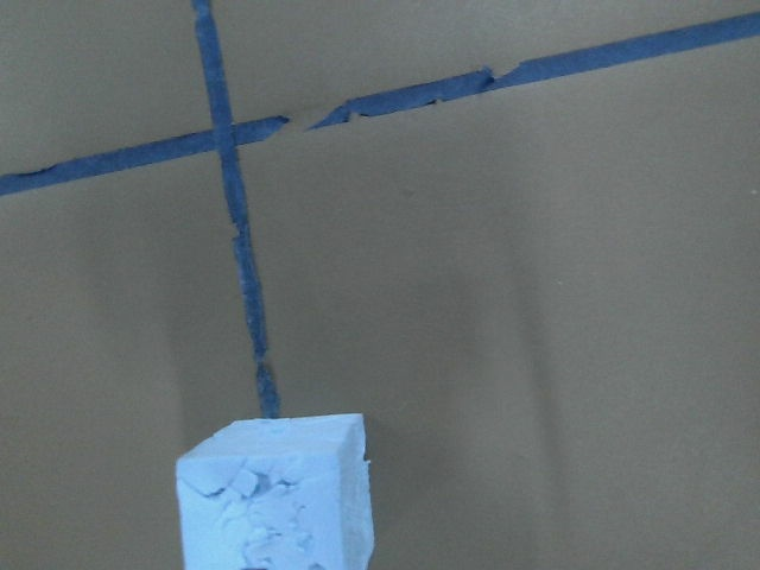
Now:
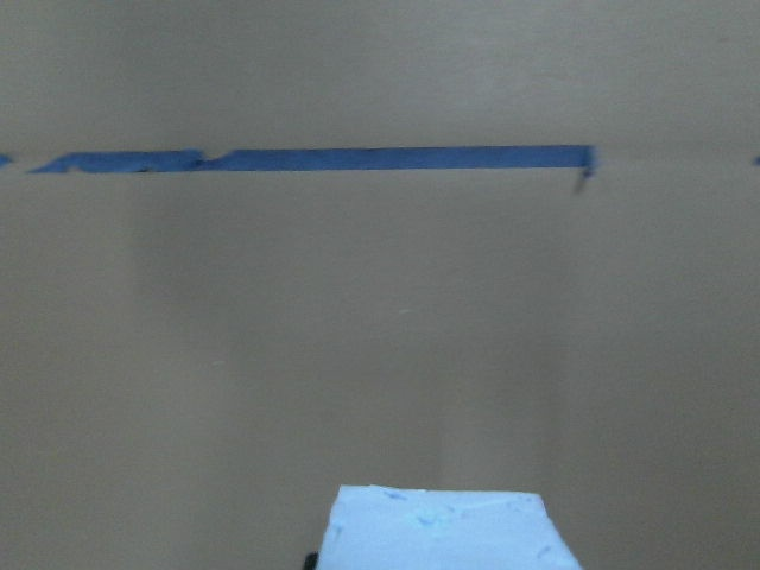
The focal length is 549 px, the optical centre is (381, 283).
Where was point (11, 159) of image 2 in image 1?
[287, 119]
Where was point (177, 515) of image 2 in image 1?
[534, 453]
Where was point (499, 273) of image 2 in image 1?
out of view
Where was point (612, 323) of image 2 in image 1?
out of view
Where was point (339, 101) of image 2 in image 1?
out of view
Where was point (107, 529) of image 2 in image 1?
[461, 479]
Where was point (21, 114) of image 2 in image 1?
[290, 71]
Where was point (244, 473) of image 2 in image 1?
[599, 396]
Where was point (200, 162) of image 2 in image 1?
[490, 80]
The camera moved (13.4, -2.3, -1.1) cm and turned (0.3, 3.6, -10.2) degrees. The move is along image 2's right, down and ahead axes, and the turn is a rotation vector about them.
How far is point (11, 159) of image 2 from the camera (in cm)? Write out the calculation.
Same point in image 1: (287, 119)
Lens distortion: small
With the camera's turn undone = (287, 119) rotated by (-0.3, -3.6, 10.2) degrees = (282, 103)
Shift in x = 282 − 11 = 271 px
Pixels from centre = 282 − 381 = -99 px
Depth = (focal length × move right − pixels from centre × move ahead) ÷ shift = (549 × 13.4 − (-99) × (-1.1)) ÷ 271 = (7356.6 − 108.9) ÷ 271 = 7247.7 ÷ 271 = 26.7 cm
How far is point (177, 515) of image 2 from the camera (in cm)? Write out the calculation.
Same point in image 1: (534, 453)
Lens distortion: small
With the camera's turn undone = (534, 453) rotated by (-0.3, -3.6, 10.2) degrees = (466, 475)
Shift in x = 466 − 177 = 289 px
Pixels from centre = 466 − 381 = 85 px
Depth = (focal length × move right − pixels from centre × move ahead) ÷ shift = (549 × 13.4 − 85 × (-1.1)) ÷ 289 = (7356.6 − (-93.5)) ÷ 289 = 7450.1 ÷ 289 = 25.8 cm
